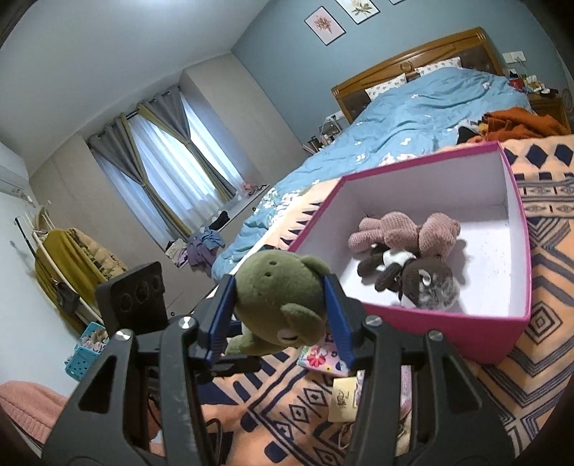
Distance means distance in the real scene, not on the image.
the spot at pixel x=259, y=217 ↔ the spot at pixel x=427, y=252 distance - 107cm.
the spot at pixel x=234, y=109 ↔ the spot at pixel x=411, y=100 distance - 209cm.
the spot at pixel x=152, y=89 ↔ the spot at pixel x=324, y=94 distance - 210cm.
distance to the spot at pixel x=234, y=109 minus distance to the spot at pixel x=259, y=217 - 122cm.
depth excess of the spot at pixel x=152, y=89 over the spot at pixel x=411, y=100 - 92cm.
